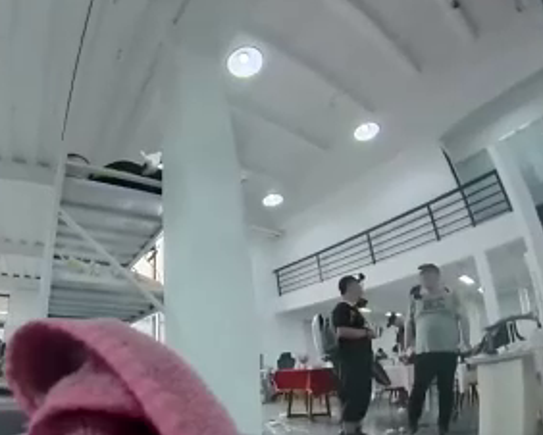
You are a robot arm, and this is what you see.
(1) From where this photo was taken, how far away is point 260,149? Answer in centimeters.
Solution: about 743.1 centimeters
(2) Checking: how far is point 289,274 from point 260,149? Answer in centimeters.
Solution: about 343.9 centimeters
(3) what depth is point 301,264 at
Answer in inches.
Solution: about 322.5 inches
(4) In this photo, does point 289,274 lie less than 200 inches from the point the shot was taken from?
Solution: no
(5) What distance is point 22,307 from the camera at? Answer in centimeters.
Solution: about 384.7 centimeters
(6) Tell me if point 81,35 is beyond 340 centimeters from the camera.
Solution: no
